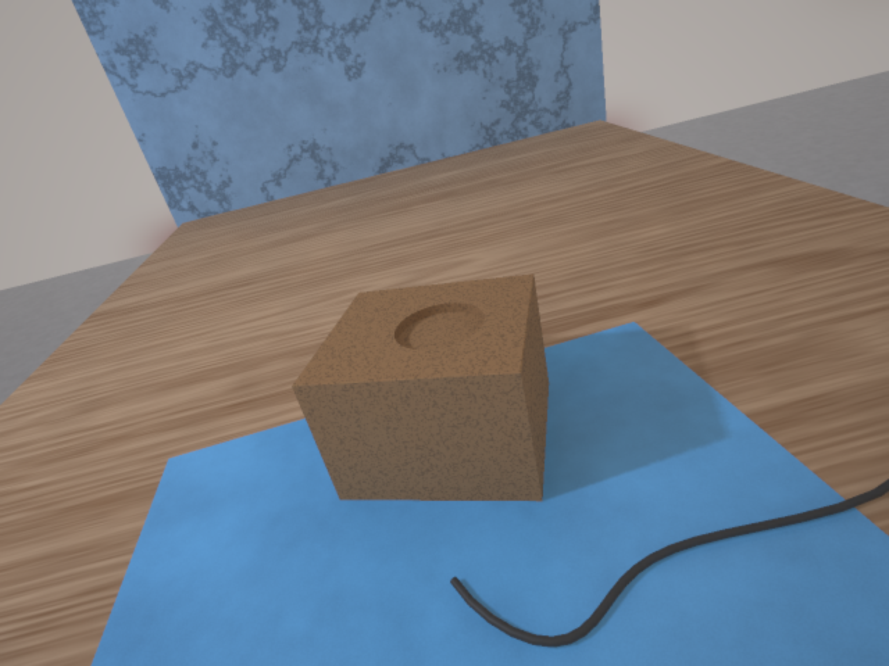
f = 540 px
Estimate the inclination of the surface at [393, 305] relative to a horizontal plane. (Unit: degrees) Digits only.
0
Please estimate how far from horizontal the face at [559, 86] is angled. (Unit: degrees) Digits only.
90
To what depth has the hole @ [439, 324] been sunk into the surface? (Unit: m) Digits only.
0.006
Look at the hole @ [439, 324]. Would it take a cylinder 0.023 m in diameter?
Yep
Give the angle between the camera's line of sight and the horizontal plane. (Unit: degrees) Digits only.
29
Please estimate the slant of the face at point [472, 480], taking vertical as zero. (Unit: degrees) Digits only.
0
